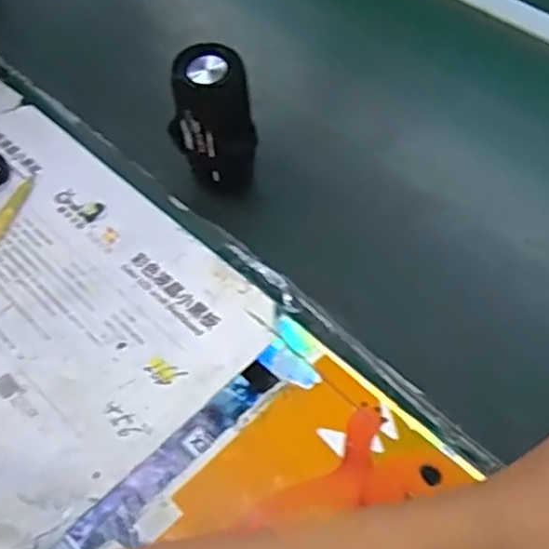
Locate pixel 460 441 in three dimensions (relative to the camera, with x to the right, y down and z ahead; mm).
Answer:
(143, 127, 529)

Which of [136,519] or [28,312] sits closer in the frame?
[136,519]

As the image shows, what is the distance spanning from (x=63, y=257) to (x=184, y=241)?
114mm

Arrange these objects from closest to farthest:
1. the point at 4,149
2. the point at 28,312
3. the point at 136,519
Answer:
the point at 136,519 < the point at 28,312 < the point at 4,149

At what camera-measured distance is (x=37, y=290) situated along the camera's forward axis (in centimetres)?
62.6

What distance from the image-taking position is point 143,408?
555 mm

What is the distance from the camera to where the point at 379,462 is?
20.39 inches

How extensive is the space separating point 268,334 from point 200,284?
0.263ft

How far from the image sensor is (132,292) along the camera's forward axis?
0.618m

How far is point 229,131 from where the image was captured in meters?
0.644

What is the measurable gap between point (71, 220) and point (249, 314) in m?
0.205

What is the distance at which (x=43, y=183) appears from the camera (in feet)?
2.283

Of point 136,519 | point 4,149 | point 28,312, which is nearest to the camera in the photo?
point 136,519

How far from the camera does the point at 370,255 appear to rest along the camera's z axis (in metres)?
0.695

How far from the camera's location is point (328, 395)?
1.803 ft

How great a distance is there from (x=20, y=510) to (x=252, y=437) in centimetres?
17.0

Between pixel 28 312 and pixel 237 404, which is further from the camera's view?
pixel 28 312

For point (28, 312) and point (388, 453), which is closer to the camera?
point (388, 453)

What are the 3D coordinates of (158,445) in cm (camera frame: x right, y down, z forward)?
(-8.6, 12.8, 53.7)

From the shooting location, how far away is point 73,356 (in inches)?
22.83

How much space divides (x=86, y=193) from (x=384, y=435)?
0.369 metres

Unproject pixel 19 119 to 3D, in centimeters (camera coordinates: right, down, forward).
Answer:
(-27.5, -17.0, 75.5)

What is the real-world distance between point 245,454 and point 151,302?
0.164 m
